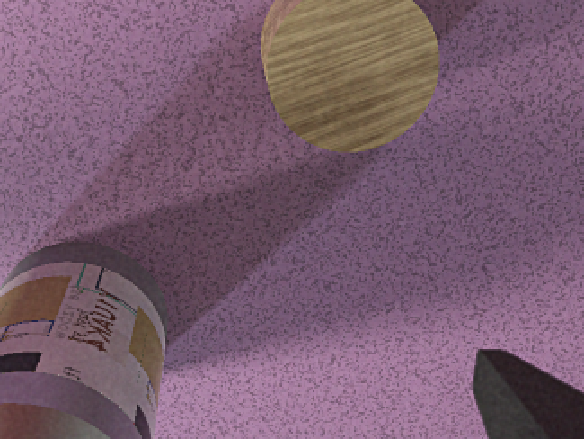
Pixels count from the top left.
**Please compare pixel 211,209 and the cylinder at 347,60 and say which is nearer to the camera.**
cylinder at 347,60

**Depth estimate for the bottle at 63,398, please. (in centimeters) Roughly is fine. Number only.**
18

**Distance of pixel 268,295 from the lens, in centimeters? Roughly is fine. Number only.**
26

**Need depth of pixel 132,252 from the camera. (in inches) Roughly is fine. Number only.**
10

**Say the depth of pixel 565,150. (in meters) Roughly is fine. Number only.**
0.25

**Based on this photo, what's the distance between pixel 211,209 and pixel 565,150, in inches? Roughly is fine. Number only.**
5

